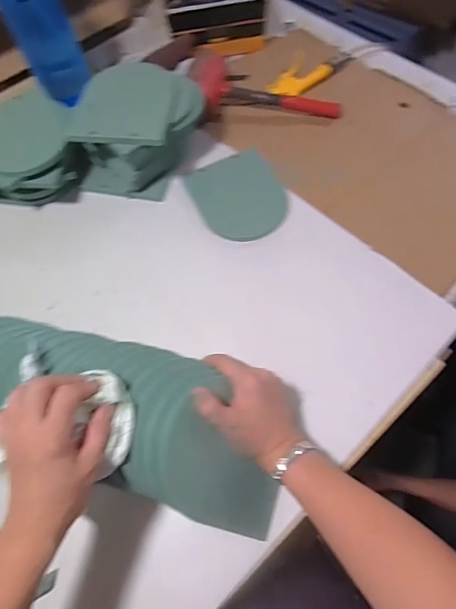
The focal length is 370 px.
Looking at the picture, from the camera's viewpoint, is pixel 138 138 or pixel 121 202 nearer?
pixel 138 138

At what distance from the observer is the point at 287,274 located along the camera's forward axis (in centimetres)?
59.4

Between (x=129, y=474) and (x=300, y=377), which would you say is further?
(x=300, y=377)

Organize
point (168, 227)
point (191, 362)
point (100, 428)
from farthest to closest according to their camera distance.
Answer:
point (168, 227)
point (191, 362)
point (100, 428)

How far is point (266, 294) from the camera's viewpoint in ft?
1.939

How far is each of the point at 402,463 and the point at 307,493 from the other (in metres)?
0.836

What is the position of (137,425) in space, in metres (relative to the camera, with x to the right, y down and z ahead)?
(-0.086, 0.115, 0.353)

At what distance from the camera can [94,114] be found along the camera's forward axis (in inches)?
22.20

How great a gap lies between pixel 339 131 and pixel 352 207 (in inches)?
5.84

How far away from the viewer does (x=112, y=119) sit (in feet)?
1.827

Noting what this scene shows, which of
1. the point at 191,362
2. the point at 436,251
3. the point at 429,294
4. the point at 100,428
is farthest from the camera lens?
the point at 436,251

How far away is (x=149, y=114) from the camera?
21.75 inches

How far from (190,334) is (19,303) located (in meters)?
0.485

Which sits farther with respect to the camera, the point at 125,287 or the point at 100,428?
the point at 125,287

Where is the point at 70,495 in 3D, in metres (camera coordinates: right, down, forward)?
(-0.128, 0.154, 0.300)

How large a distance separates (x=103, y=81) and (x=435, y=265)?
2.145ft

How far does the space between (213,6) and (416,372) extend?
0.815m

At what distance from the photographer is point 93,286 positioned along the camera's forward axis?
22.26 inches

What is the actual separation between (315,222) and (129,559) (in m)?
0.524

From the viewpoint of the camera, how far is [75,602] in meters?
0.403

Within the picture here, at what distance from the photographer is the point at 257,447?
374 millimetres

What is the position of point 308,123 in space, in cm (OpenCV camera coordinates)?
(16.1, -36.2, 73.9)

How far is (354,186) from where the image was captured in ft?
2.462
